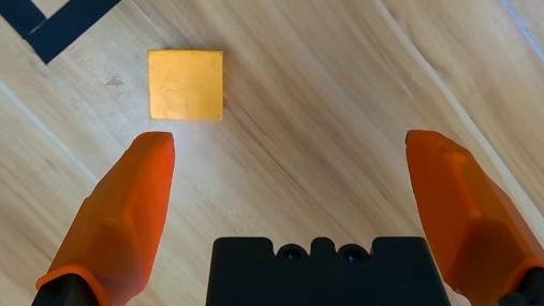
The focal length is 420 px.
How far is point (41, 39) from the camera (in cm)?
25.8
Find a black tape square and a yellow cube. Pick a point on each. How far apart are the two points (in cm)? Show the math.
Black tape square: pixel (49, 35), depth: about 25.8 cm
Yellow cube: pixel (185, 78), depth: about 24.0 cm
Gap across the image: about 9.2 cm
Depth gap = 25.8 - 24.0 = 1.8 cm
Total distance = sqrt(gap across the image^2 + depth gap^2) = sqrt(9.2^2 + 1.8^2) = 9.4 cm
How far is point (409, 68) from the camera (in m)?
0.283
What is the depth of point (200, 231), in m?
0.287
